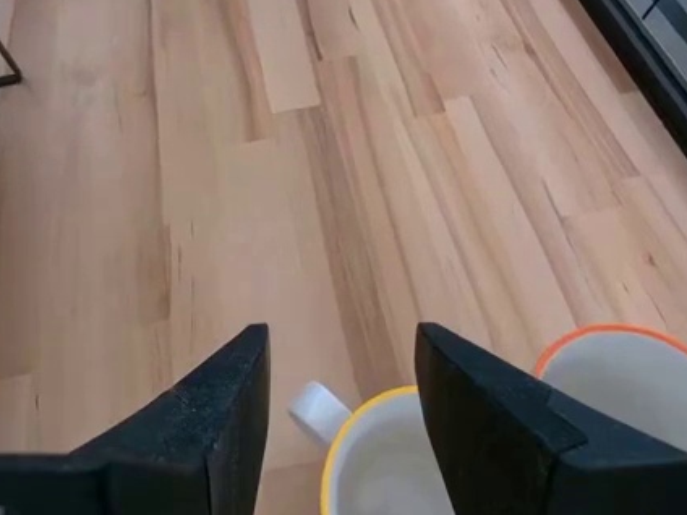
The picture puts pixel (454, 355) at a depth of 9 cm.
Of pixel (475, 259) and pixel (443, 91), the one in front from the camera's view is pixel (475, 259).
In the real scene, pixel (324, 123) and pixel (454, 355) are separated by 36 cm, point to point.
The depth of pixel (13, 311) is 34 cm.
Relative to the camera, pixel (324, 123) sits at a depth of 42 cm.
Between pixel (13, 311) and pixel (443, 91), the distance is 37 cm.
From the lens, pixel (78, 339) is about 33 cm away.
